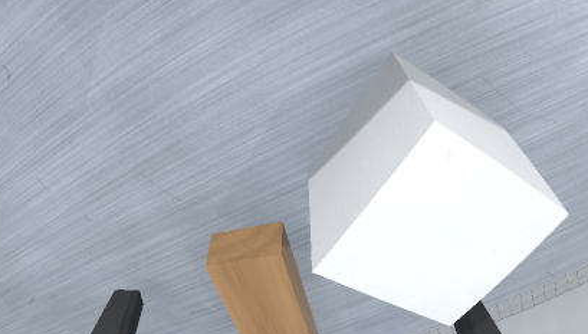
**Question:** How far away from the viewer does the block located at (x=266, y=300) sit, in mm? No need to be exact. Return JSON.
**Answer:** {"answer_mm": 119}

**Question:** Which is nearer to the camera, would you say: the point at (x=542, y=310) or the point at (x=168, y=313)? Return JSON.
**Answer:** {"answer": "point at (x=168, y=313)"}

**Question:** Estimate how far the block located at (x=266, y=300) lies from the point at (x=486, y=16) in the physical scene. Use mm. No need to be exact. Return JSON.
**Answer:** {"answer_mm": 90}

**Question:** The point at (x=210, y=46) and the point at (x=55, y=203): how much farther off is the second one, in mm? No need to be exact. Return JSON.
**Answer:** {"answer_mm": 22}

